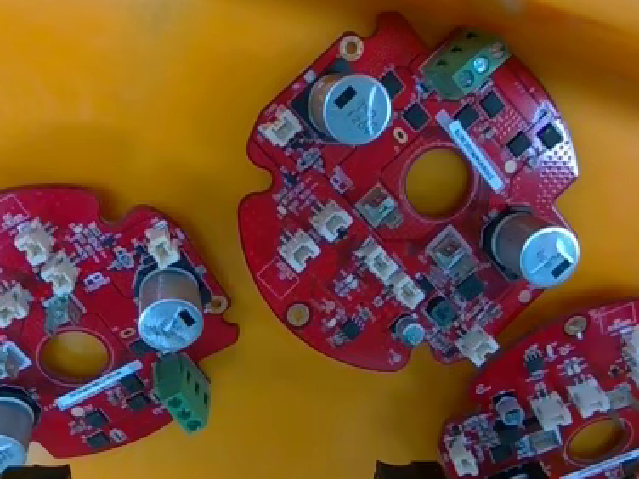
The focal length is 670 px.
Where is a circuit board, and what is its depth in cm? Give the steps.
Position in the image: (337, 248)
Edges: (353, 363), (442, 58)
Span in pixels = √((442 − 353)² + (363 − 58)²) = 318 px
Real span ≈ 8.3 cm
Depth = focal length × real span / span in pixels = 670 × 8.3 / 318 = 17.5 cm
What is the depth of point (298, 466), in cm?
20.6
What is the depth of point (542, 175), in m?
0.18
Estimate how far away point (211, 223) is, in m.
0.18
